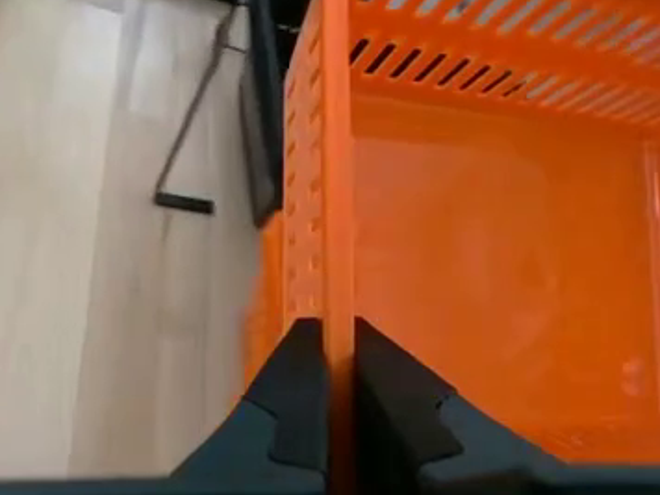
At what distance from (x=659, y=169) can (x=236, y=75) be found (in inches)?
15.84

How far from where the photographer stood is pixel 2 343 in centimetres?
34.3

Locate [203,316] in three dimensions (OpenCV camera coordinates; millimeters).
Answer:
(-91, 49, 423)

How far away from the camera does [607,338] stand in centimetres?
21.8

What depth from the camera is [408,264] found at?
7.55 inches

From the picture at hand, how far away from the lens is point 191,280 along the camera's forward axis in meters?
0.431

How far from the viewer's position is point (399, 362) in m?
0.089

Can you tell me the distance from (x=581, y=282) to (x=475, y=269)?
0.043 metres

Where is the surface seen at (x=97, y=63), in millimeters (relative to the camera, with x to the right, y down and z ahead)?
(-192, -152, 482)

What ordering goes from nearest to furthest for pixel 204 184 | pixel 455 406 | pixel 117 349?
pixel 455 406, pixel 117 349, pixel 204 184

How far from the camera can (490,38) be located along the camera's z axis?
6.94 inches

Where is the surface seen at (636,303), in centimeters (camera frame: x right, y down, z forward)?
(10.9, 2.0, 22.6)

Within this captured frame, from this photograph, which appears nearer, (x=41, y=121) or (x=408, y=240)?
(x=408, y=240)

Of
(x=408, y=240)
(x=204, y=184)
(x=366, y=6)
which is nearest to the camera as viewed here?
(x=366, y=6)

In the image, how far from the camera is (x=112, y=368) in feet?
1.218

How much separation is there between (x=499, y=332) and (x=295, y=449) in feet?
0.492

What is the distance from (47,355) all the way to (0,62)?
236mm

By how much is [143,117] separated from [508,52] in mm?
363

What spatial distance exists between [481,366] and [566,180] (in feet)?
0.249

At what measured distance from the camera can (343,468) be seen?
0.296 ft

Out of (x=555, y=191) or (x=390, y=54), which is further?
(x=555, y=191)

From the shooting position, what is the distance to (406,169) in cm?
19.8
